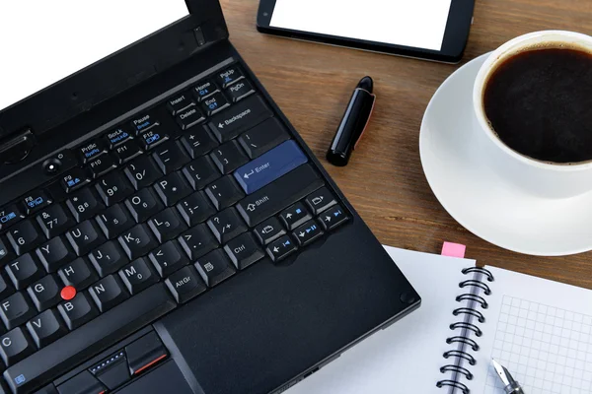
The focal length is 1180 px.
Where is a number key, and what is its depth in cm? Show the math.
Location: (54, 221)
Edges: (37, 223), (73, 219)
Span in the image = √((73 - 37)² + (223 - 219)²) = 36 px
Actual span ≈ 1.9 cm
Depth = focal length · actual span / span in the image = 1180 · 1.9 / 36 = 62.3 cm
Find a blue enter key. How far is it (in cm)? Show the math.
Location: (269, 166)
Edges: (240, 183), (301, 150)
Span in the image = √((301 - 240)² + (183 - 150)²) = 69 px
Actual span ≈ 3.9 cm
Depth = focal length · actual span / span in the image = 1180 · 3.9 / 69 = 66.7 cm
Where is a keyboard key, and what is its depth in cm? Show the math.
Location: (279, 194)
Edges: (243, 215), (316, 173)
Span in the image = √((316 - 243)² + (215 - 173)²) = 84 px
Actual span ≈ 4.6 cm
Depth = focal length · actual span / span in the image = 1180 · 4.6 / 84 = 64.6 cm
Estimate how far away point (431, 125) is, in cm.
68.4
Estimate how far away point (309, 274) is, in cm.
64.3
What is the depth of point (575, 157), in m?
0.622
